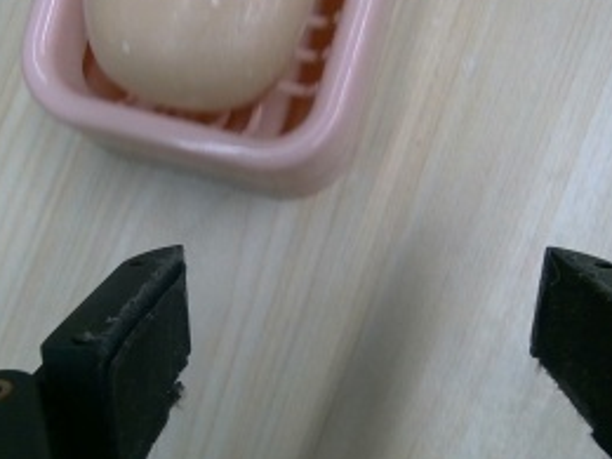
The range from the camera to the soap bar at pixel (196, 24) is 12 centimetres.
In camera coordinates, the soap dish at pixel (278, 151) has a depth of 12 centimetres.
Looking at pixel (201, 276) and pixel (274, 109), what sits nearer the lens is pixel (274, 109).
